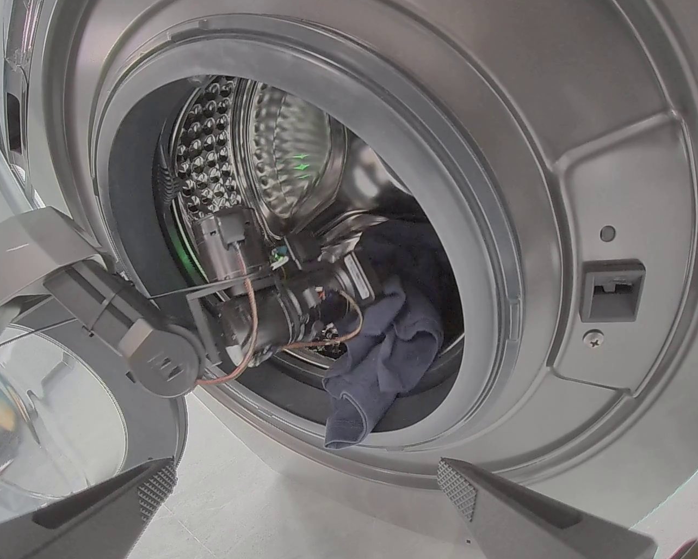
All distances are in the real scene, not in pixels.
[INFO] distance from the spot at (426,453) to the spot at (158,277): 29.6 cm
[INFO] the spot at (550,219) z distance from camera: 8.1 cm
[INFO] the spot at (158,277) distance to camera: 24.7 cm
